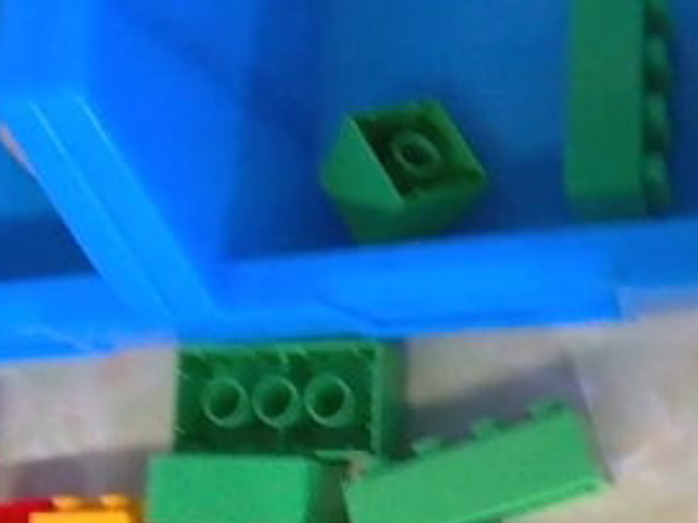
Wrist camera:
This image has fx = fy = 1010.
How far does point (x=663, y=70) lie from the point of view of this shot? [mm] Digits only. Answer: 257
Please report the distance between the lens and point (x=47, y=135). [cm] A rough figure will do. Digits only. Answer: 23
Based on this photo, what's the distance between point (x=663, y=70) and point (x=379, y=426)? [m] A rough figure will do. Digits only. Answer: 0.12
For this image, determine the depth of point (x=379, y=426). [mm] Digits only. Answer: 269
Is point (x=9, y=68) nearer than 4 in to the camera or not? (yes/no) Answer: No.
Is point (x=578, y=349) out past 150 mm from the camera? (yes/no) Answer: Yes.
